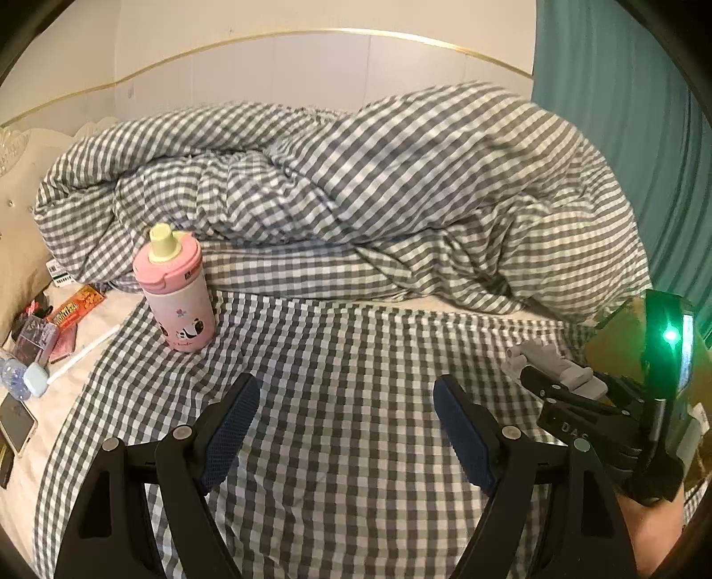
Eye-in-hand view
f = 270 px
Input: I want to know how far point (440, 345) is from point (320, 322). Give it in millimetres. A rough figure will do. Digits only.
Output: 160
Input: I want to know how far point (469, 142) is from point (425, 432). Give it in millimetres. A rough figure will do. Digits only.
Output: 315
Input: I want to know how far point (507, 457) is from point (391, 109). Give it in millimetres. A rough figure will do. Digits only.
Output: 316
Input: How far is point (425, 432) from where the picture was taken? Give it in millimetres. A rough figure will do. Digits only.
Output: 253
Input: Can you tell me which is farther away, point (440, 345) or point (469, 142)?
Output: point (440, 345)
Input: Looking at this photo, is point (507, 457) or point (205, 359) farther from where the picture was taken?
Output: point (205, 359)
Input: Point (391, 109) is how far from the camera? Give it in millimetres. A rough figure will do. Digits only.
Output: 243
